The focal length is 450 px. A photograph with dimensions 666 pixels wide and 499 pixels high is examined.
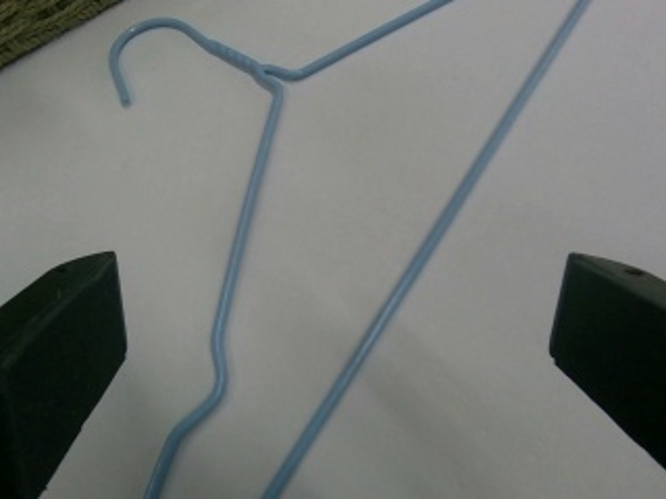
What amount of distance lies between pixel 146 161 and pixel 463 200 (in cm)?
14.6

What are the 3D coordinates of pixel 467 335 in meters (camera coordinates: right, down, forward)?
(0.051, 0.033, 0.178)

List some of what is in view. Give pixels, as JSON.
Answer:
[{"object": "blue hanger", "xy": [352, 177]}]

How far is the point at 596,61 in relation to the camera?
232 millimetres

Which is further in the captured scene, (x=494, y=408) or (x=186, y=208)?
(x=186, y=208)

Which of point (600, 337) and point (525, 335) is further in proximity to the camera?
point (525, 335)

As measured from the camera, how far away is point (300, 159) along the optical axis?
209 mm

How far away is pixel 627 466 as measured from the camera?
161mm

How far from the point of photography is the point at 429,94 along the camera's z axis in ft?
0.73

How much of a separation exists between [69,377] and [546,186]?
0.20 meters

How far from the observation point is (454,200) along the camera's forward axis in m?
0.20

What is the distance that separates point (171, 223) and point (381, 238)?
92mm

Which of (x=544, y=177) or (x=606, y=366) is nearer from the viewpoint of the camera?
(x=606, y=366)

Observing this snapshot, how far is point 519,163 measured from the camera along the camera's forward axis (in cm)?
20.9

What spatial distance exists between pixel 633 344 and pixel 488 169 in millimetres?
137

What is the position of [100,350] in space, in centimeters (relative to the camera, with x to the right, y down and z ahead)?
(-4.3, 1.9, 7.9)

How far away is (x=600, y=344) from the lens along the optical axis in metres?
0.09

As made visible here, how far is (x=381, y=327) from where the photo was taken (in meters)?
0.18
